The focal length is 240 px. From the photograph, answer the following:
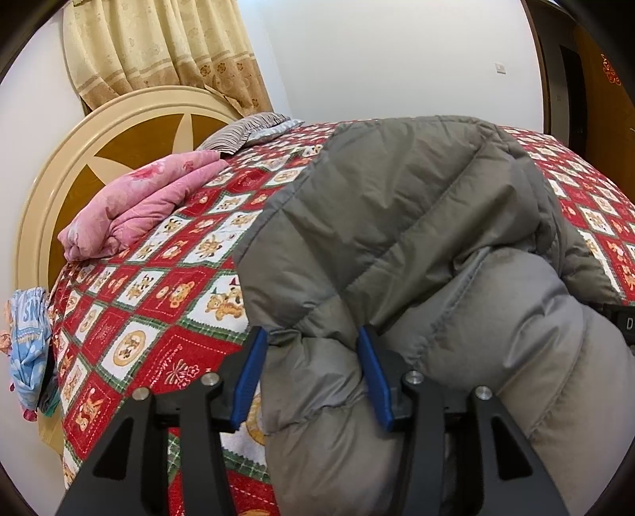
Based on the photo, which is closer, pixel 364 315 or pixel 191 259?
pixel 364 315

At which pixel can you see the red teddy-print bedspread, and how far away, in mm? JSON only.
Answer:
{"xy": [158, 310], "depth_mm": 247}

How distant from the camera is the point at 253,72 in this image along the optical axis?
133.3 cm

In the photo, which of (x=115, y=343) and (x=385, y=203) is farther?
(x=115, y=343)

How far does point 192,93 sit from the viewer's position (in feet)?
3.285

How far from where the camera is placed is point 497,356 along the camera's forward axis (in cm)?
7.1

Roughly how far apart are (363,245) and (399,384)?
0.065 meters

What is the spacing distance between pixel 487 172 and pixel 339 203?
8.1cm

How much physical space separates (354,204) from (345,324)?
0.192ft

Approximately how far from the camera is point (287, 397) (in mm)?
96

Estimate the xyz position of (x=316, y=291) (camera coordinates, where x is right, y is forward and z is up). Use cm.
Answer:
(0.3, 11.9, -1.0)

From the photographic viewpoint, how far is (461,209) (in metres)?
0.095

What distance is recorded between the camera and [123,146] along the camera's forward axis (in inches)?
29.69

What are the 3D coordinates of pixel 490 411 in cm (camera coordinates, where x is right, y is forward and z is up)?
(5.6, 5.1, -4.4)

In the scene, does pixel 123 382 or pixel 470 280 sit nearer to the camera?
pixel 470 280

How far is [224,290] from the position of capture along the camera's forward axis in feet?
0.816

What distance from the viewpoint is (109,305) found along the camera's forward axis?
0.955 feet

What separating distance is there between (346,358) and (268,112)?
4.986ft
